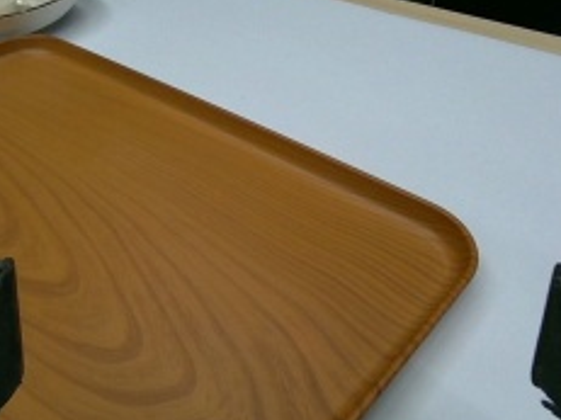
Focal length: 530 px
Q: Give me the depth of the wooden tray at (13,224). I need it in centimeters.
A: 24.8 cm
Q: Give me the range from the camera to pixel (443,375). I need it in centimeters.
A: 20.1 cm
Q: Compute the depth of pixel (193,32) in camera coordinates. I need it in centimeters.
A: 43.3 cm
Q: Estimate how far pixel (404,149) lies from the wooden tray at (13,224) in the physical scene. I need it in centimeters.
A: 21.6 cm
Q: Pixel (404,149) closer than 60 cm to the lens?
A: Yes
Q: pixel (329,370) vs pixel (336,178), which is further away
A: Pixel (336,178)
